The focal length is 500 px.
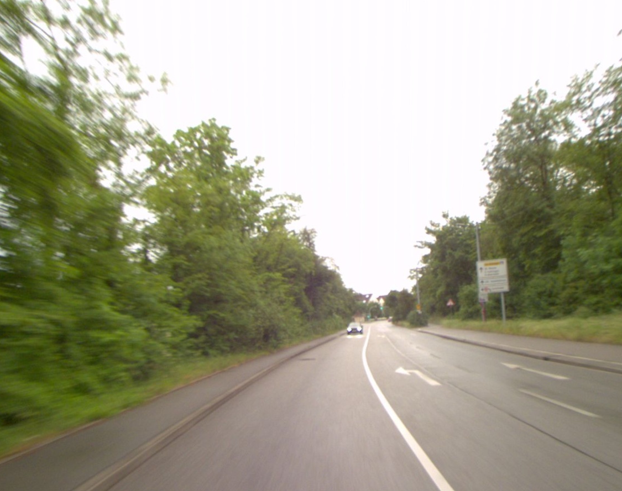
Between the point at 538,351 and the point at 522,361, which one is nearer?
the point at 522,361

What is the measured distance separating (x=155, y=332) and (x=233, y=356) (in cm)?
826

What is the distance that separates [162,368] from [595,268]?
23.2 meters

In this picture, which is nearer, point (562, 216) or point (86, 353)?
point (86, 353)

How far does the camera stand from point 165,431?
23.7 ft

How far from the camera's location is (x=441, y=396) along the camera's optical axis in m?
10.3

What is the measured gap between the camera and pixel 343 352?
25813mm

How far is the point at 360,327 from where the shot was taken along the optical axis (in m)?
60.1

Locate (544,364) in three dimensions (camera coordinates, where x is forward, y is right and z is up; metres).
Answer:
(15.12, 7.27, -3.72)

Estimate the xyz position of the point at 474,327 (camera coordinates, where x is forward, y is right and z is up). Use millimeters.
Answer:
(42338, 14023, -7081)

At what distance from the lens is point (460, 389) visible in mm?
11184

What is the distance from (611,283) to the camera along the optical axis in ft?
79.2

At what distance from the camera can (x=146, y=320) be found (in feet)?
51.8

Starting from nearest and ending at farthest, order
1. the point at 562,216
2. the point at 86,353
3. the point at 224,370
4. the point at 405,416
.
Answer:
1. the point at 405,416
2. the point at 86,353
3. the point at 224,370
4. the point at 562,216

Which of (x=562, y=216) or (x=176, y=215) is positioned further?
(x=562, y=216)

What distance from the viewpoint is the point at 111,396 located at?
8467mm

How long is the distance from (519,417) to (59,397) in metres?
7.85

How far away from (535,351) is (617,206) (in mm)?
15528

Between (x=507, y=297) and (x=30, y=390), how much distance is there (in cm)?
3731

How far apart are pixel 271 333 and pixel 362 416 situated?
18221 millimetres

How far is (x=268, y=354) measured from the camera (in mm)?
23367

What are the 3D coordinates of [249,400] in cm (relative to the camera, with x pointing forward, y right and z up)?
(1076, -136, -344)

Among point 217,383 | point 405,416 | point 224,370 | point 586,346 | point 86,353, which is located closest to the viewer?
point 405,416
